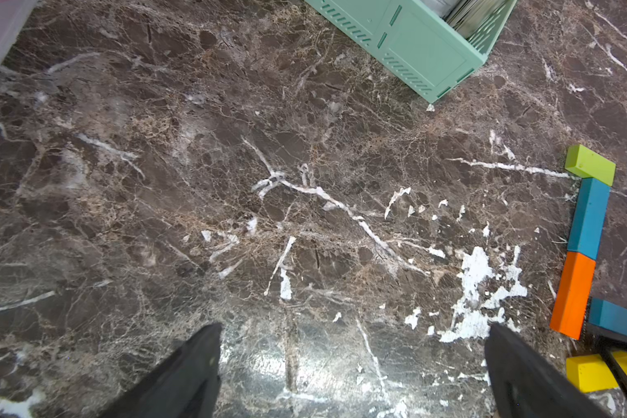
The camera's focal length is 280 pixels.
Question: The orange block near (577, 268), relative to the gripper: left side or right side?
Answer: right

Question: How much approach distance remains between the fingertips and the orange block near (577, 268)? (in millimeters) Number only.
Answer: 184

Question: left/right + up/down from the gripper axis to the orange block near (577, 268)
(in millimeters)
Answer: right 263, down 139

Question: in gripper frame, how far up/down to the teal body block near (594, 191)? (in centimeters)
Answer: down 7.2

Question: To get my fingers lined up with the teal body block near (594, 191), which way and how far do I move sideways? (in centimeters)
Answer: right 29.7

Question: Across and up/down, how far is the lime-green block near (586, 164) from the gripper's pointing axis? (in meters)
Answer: right 0.287, down 0.044

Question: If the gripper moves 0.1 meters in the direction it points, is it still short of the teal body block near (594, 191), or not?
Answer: Yes.

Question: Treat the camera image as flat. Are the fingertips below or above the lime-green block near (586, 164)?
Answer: Below.

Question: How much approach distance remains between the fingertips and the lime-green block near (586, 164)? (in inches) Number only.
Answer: 9.9

